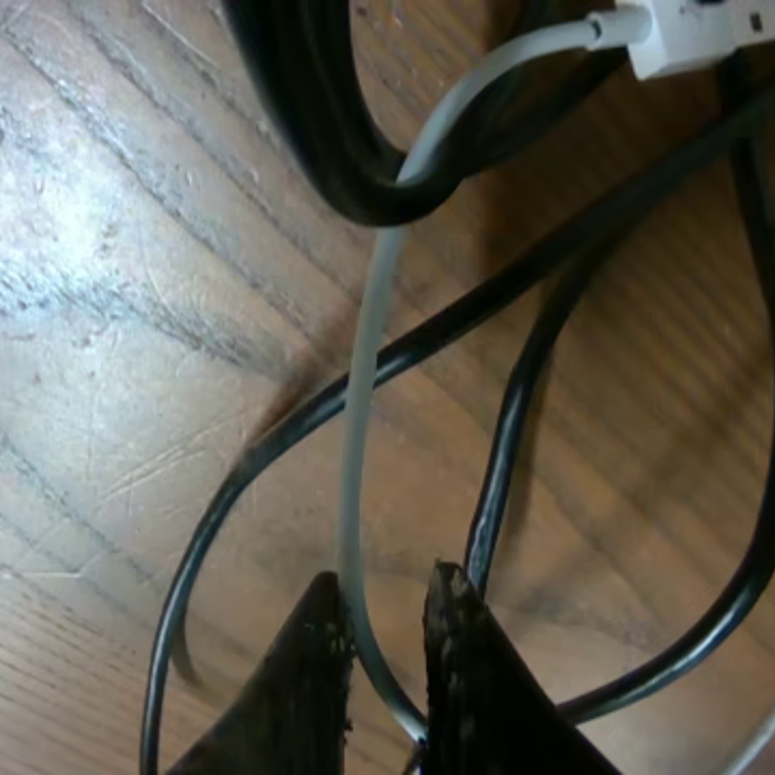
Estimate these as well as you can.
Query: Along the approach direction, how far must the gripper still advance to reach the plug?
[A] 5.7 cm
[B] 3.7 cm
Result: B
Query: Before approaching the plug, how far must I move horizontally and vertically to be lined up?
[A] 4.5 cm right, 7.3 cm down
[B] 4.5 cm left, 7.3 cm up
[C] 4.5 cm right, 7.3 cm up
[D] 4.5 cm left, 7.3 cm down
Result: C
